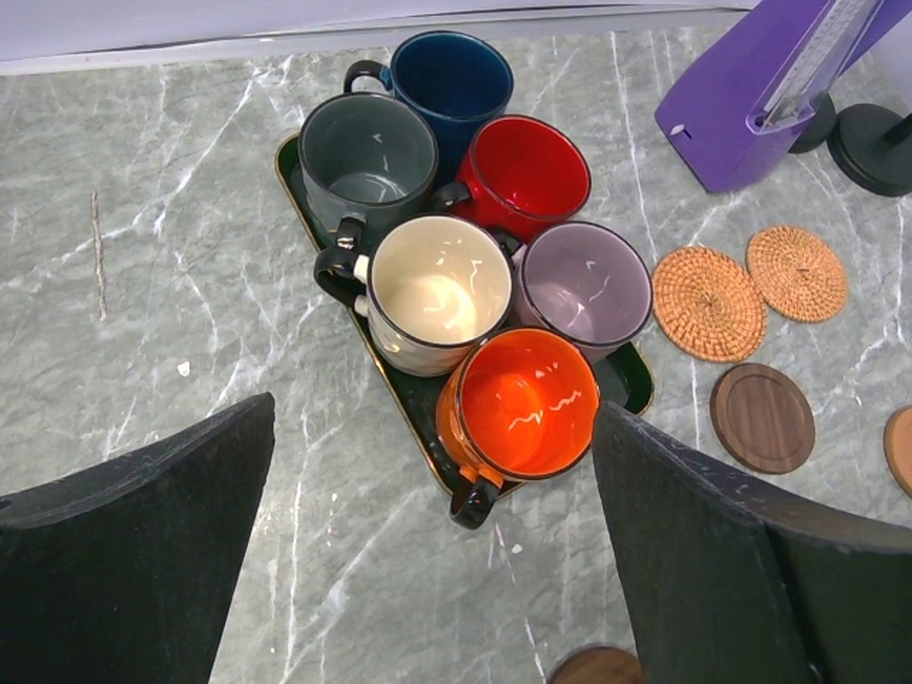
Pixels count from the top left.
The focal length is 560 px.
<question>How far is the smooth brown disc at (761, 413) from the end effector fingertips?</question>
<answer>around 15.3 inches</answer>
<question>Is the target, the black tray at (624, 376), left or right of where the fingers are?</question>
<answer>right</answer>
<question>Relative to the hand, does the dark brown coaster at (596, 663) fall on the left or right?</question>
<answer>right</answer>
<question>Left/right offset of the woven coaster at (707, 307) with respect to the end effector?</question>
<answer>8.5 inches to the right</answer>
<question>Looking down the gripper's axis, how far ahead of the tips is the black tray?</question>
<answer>around 6.9 inches</answer>
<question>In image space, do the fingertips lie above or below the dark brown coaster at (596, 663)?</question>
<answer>above</answer>
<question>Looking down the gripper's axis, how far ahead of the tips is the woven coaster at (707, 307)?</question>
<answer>around 9.7 inches</answer>
